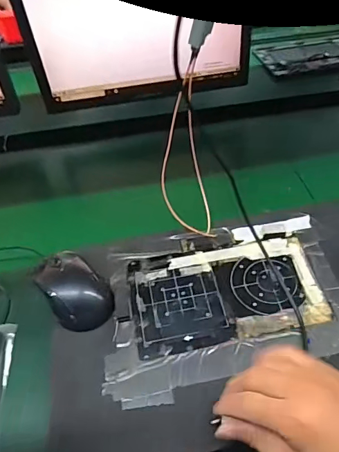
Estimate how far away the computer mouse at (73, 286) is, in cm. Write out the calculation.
Edges: (53, 255), (98, 327)
Actual size ~ 9.5 cm
Apparent size = sqrt((98 - 53)**2 + (327 - 255)**2) = 85 px
Focal length ~ 410 px
Depth = focal length * actual size / apparent size = 410 * 9.5 / 85 = 45.8 cm
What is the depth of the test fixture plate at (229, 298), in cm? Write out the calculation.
Edges: (131, 316), (316, 280)
Actual size ~ 21.7 cm
Apparent size = sqrt((316 - 131)**2 + (316 - 280)**2) = 188 px
Depth = focal length * actual size / apparent size = 410 * 21.7 / 188 = 47.3 cm
